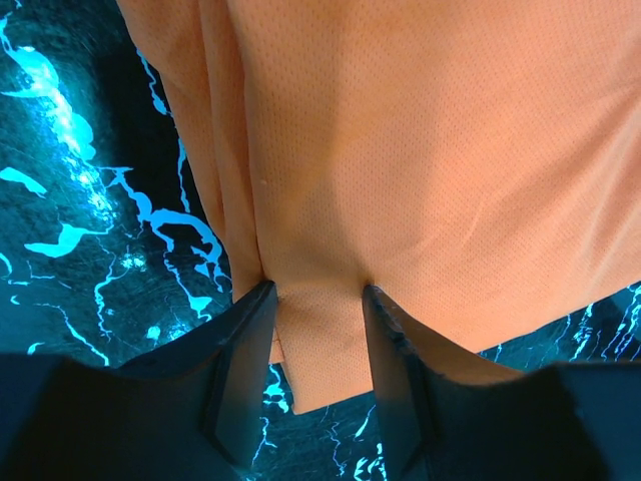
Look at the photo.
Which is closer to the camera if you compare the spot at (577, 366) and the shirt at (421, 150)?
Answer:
spot at (577, 366)
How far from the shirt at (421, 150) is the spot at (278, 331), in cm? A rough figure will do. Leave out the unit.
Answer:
8
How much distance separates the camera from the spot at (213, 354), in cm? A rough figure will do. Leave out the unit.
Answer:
8
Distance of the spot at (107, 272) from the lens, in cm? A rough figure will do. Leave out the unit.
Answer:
13
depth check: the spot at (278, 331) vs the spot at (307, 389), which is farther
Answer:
spot at (307, 389)
